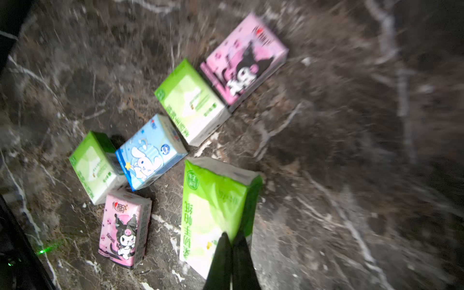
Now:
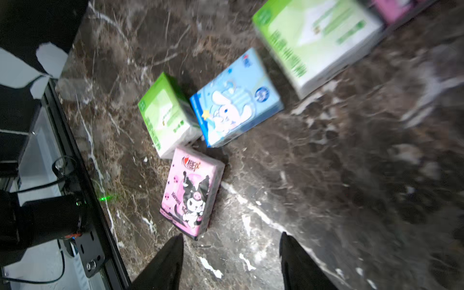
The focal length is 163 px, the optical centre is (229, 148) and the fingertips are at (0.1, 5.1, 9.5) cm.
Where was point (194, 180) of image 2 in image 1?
[124, 220]
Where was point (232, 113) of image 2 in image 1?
[147, 163]
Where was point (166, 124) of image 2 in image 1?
[96, 175]
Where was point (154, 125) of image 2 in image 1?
[86, 177]
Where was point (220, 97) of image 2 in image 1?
[137, 151]
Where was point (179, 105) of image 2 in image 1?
[106, 158]
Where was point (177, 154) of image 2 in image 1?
[108, 200]
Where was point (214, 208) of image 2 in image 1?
[148, 237]
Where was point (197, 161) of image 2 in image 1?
[124, 203]
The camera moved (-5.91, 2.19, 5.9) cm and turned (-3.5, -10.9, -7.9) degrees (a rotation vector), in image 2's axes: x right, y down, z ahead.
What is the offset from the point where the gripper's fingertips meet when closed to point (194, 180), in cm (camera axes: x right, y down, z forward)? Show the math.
Match in image 1: (124, 220)
Lens distortion: small
Without the rotation = (124, 220) rotated by (3.5, 10.9, 7.9) degrees = (158, 191)
Parallax in x = 158 - 194 = -36 px
Pixels from centre = 158 - 229 = -71 px
Depth = (focal length × move right - pixels from centre × move ahead) / parallax = (163 × (-5.91) - (-71) × 5.9) / (-36) = (-963.33 - (-418.9)) / (-36) = -544.43 / (-36) = 15.1 cm
Right of the camera ≈ -3.2 cm
Down from the camera ≈ 2.8 cm
From the fingertips = (right, down, depth) - fingertips = (-3.2, 2.8, 15.1) - (0.1, 5.1, 9.5) = (-3.3, -2.3, 5.6) cm
Is that point where the fingertips would close? no
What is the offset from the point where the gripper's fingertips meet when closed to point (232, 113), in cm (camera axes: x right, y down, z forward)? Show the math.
Match in image 1: (147, 163)
Lens distortion: small
Without the rotation = (147, 163) rotated by (3.5, 10.9, 7.9) degrees = (182, 144)
Parallax in x = 182 - 232 = -50 px
Pixels from centre = 182 - 229 = -47 px
Depth = (focal length × move right - pixels from centre × move ahead) / parallax = (163 × (-5.91) - (-47) × 5.9) / (-50) = (-963.33 - (-277.3)) / (-50) = -686.03 / (-50) = 13.7 cm
Right of the camera ≈ 0.2 cm
Down from the camera ≈ -2.8 cm
From the fingertips = (right, down, depth) - fingertips = (0.2, -2.8, 13.7) - (0.1, 5.1, 9.5) = (0.1, -7.9, 4.2) cm
Is that point where the fingertips would close? no
